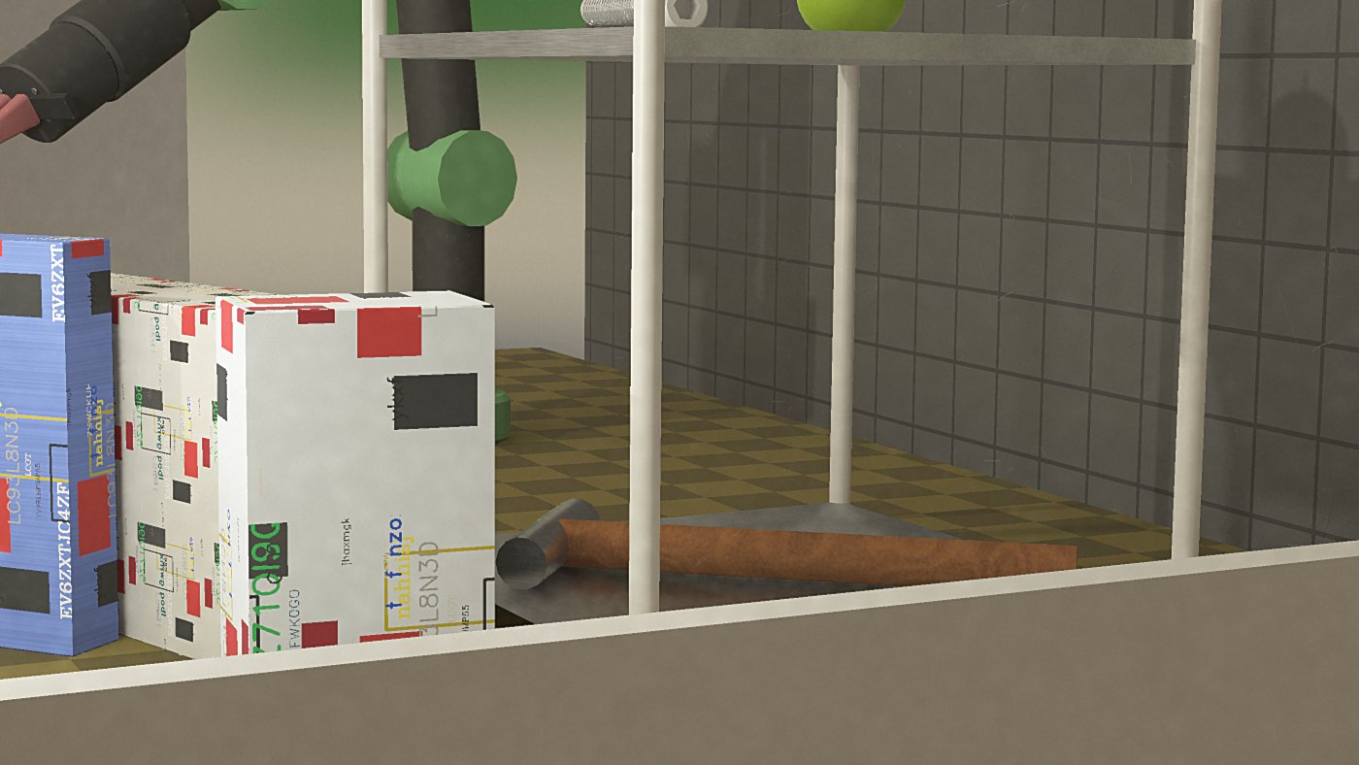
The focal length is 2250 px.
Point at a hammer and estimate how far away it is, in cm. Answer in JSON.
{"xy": [767, 553], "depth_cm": 114.8}
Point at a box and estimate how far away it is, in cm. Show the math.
Location: (354, 468)
Edge pixels: (219, 475), (493, 471)
Apparent size = √((493 - 219)² + (475 - 471)²) = 274 px
Actual size ≈ 11.4 cm
Depth = focal length × actual size / apparent size = 2250 × 11.4 / 274 = 93.6 cm
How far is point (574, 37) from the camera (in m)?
0.991
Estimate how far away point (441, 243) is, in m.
1.631
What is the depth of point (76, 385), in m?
1.027
